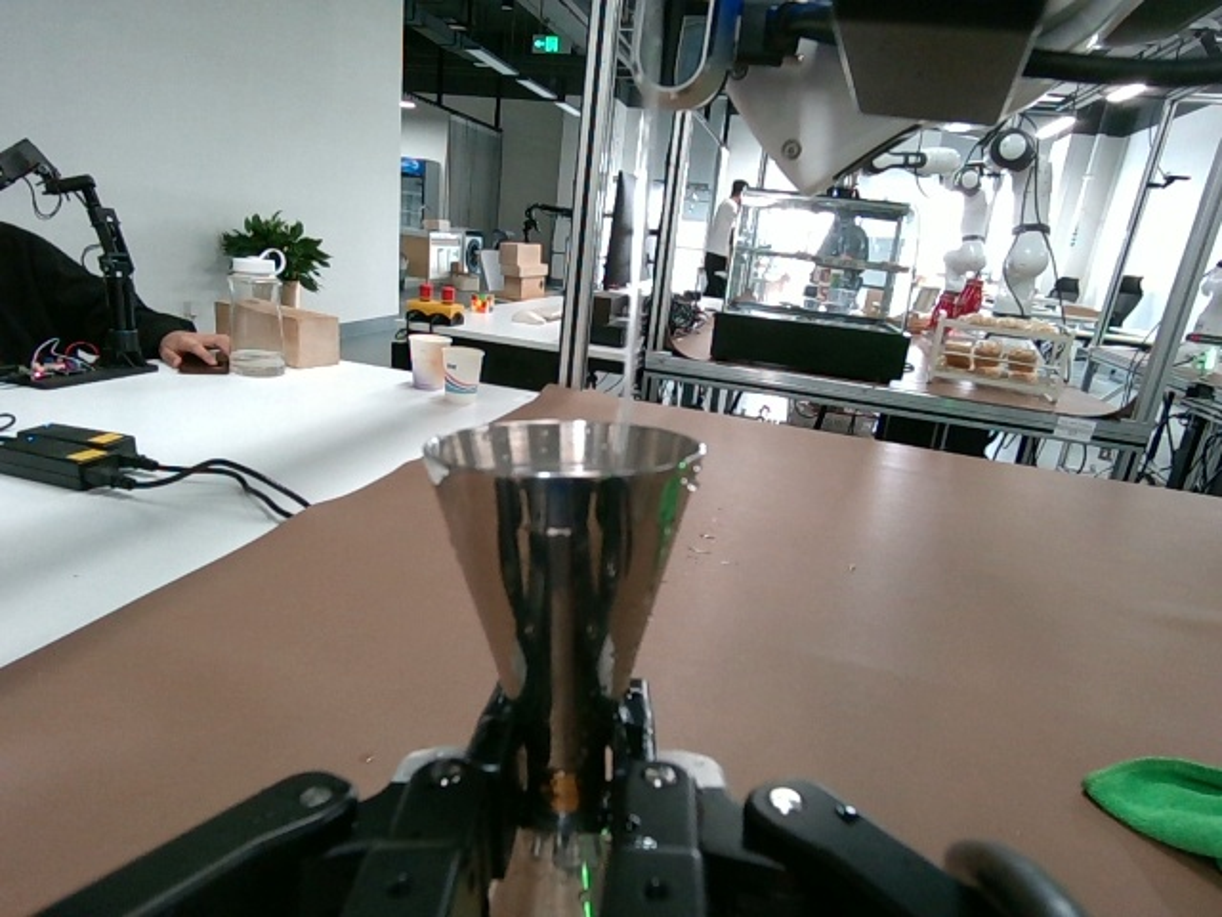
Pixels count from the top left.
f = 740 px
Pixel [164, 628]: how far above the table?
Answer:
Approx. 0.0 centimetres
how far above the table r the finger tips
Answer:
Approx. 17.8 centimetres
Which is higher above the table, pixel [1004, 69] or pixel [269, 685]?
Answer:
Pixel [1004, 69]
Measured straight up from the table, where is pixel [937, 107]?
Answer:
Approx. 33.2 centimetres
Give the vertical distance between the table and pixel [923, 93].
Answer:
Approx. 33.4 centimetres
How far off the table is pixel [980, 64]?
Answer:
Approx. 33.9 centimetres
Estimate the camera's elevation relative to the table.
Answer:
Approx. 28.7 centimetres
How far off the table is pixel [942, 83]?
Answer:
Approx. 33.6 centimetres
